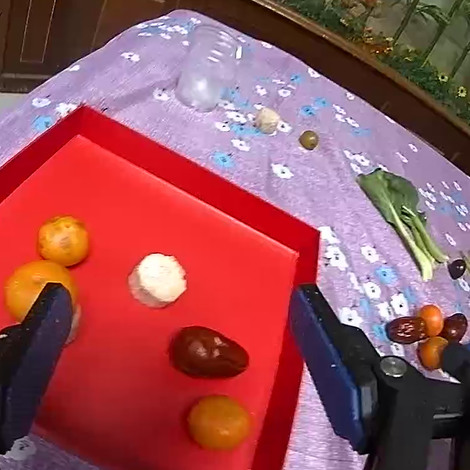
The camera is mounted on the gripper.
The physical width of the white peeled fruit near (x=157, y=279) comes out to 36 mm.
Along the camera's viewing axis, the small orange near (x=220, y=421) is 176 mm out.
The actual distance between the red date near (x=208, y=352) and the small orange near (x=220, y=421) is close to 41 mm.
